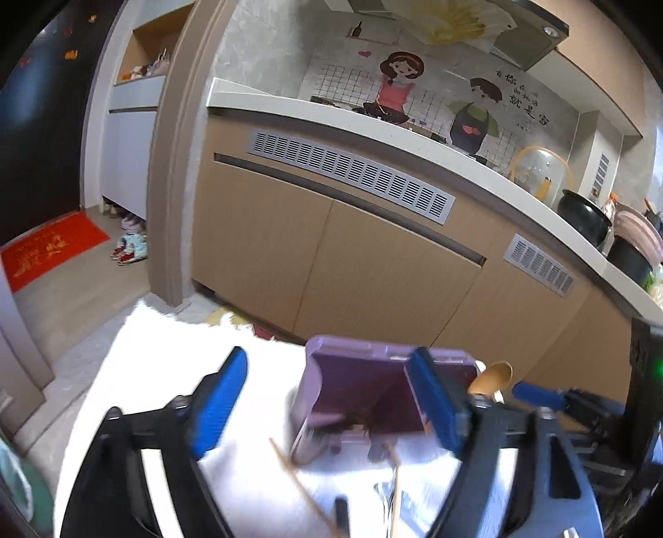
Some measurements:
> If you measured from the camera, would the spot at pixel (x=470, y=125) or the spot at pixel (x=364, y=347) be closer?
spot at pixel (x=364, y=347)
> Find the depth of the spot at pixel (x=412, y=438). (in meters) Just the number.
0.15
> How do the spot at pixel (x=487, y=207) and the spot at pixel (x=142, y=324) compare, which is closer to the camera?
spot at pixel (x=142, y=324)
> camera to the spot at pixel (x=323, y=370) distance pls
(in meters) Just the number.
0.20
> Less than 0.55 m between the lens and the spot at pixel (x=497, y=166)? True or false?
False.
